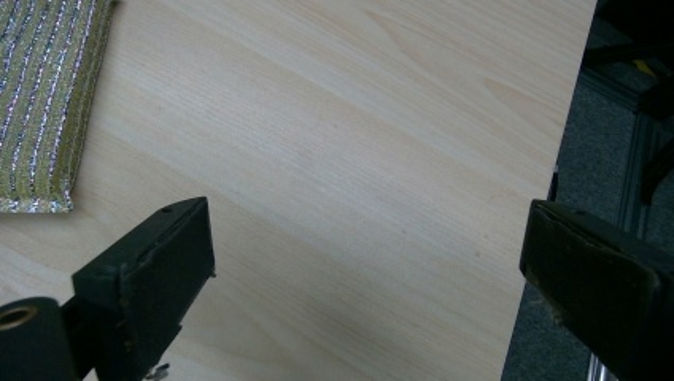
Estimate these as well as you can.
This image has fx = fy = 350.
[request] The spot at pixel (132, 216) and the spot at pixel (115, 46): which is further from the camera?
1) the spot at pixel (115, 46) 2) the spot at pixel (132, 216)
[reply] 1
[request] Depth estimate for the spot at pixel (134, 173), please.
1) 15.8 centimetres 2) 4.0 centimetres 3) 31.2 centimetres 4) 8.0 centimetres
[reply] 1
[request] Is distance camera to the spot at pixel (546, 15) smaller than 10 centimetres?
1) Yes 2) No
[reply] 2
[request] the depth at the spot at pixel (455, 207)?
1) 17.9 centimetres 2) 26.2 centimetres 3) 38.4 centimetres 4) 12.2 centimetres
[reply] 1
